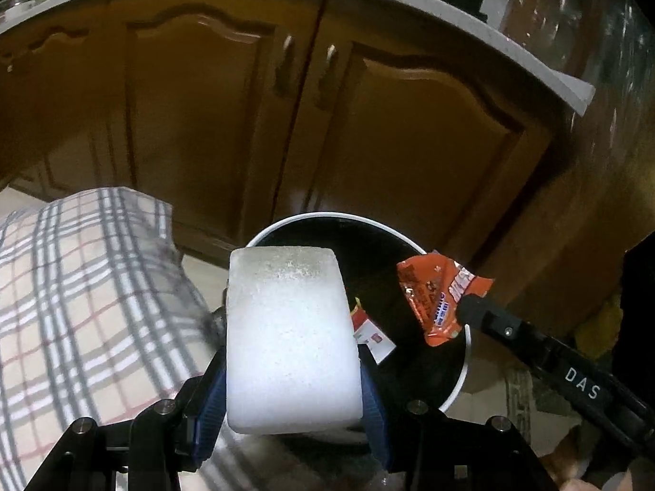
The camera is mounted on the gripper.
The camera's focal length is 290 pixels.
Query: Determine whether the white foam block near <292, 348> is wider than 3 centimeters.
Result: Yes
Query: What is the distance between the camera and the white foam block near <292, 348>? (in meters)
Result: 0.10 meters
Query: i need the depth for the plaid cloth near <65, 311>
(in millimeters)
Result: 175 millimeters
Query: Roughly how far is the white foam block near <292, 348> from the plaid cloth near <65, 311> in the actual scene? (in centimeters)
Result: 19 centimeters
